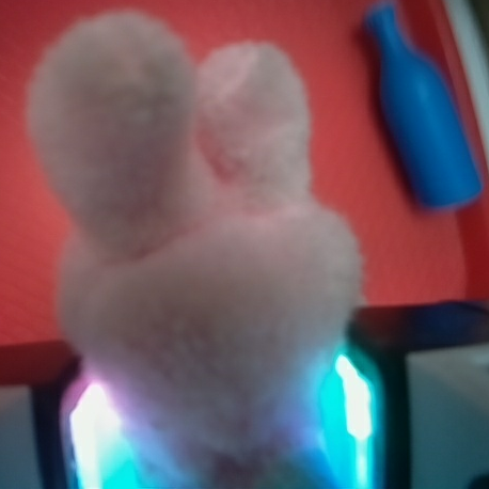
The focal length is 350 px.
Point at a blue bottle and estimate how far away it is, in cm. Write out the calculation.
Location: (423, 110)
Edge pixels: (379, 3), (453, 209)
Apparent size = sqrt((453 - 379)^2 + (209 - 3)^2) = 219 px
True size ≈ 12.1 cm
Depth = focal length * true size / apparent size = 350 * 12.1 / 219 = 19.3 cm
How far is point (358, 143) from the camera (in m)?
0.195
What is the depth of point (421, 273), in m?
0.207
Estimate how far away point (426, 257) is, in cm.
20.6
